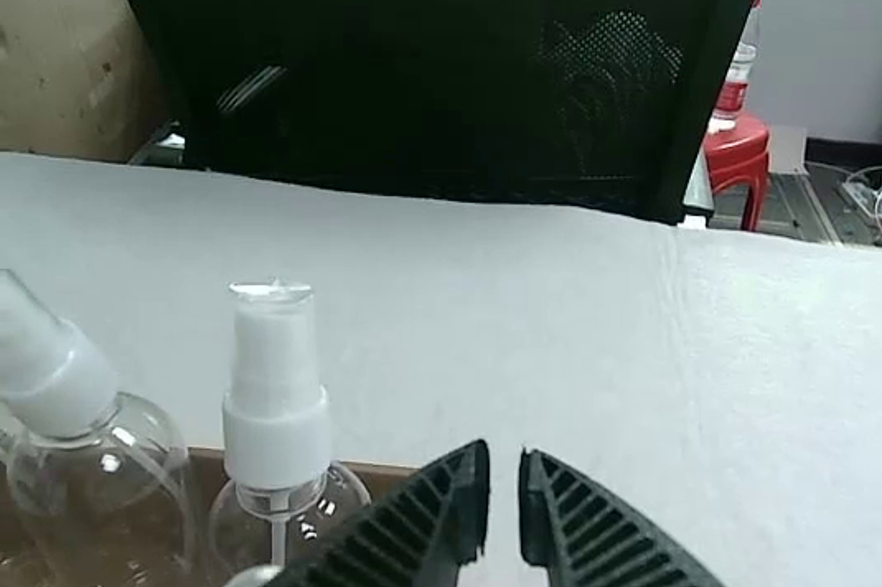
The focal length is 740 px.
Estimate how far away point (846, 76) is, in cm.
209.9
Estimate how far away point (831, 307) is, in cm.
44.5
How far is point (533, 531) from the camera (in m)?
0.124
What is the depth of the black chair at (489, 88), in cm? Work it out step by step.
Physical size ≈ 44.3 cm
Edge pixels: (168, 88), (721, 88)
Apparent size = 721 - 168 = 553 px
Depth = focal length · physical size / apparent size = 740 · 44.3 / 553 = 59.3 cm
